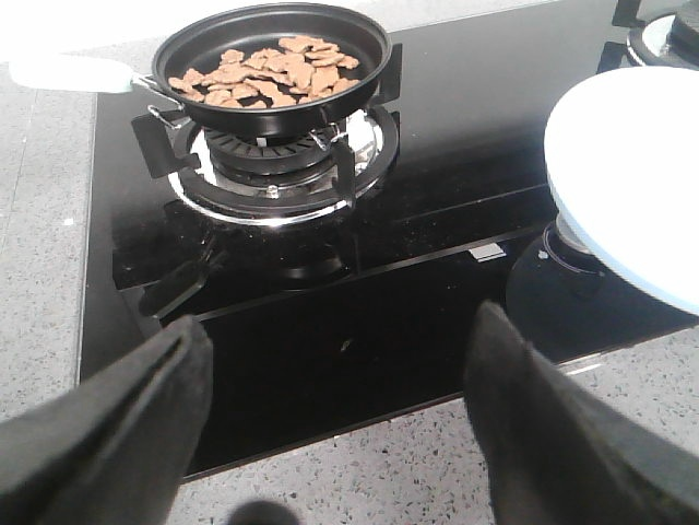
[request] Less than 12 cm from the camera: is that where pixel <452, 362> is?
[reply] No.
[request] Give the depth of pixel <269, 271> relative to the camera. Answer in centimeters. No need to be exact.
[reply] Close to 34 cm.
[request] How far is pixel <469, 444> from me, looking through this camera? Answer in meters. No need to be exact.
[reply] The depth is 0.26 m.
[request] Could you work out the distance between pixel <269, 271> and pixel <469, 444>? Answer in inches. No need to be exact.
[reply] Somewhere around 6 in.
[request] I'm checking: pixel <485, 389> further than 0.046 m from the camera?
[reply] Yes.
